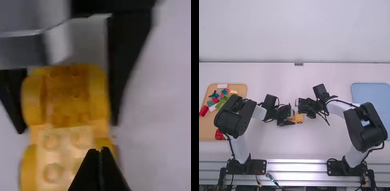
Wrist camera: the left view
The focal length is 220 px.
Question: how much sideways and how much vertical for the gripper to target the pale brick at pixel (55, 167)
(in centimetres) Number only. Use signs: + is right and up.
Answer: -2.5, -2.5

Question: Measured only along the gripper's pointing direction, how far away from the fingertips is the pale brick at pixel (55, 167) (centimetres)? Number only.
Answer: 1.8

